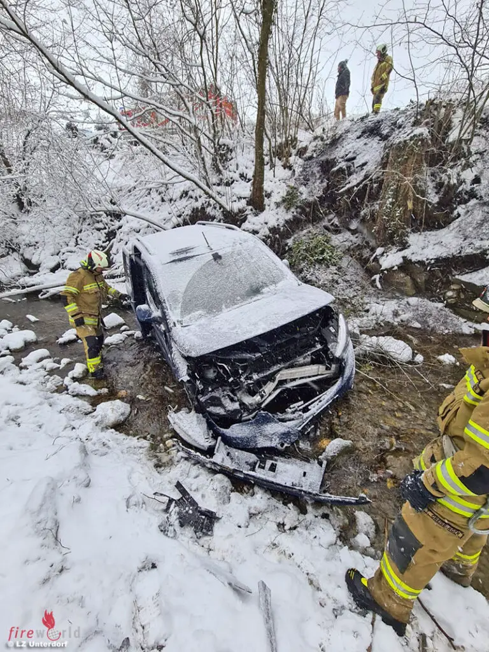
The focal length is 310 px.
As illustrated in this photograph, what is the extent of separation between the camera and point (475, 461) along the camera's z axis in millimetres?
1298

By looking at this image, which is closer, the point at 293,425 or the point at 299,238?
the point at 293,425

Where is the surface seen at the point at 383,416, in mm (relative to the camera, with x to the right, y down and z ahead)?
(1493, 973, 3277)

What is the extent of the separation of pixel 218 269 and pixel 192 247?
560mm

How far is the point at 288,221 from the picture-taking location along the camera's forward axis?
7195 mm

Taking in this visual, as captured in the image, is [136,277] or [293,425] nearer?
[293,425]

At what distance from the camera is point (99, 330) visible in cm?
432

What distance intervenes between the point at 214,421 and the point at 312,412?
32.5 inches

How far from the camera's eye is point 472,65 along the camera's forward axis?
4.77 m

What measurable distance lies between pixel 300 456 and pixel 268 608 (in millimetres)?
1181

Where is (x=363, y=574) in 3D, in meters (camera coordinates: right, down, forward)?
(0.78, 1.63, 2.01)

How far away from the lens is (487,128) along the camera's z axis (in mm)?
5258

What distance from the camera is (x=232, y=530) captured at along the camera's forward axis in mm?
2213

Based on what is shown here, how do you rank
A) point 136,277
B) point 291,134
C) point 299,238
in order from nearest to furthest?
point 136,277, point 299,238, point 291,134

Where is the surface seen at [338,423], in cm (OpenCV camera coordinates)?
(99, 102, 321)

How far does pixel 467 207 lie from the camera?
514 centimetres

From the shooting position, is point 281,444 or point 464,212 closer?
point 281,444

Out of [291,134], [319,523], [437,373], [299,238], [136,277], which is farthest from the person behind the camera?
[291,134]

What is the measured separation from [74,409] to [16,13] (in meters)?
6.28

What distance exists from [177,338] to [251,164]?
24.3 ft

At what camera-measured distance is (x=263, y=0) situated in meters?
5.90

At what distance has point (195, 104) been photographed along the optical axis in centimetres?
758

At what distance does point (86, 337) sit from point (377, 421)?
12.3ft
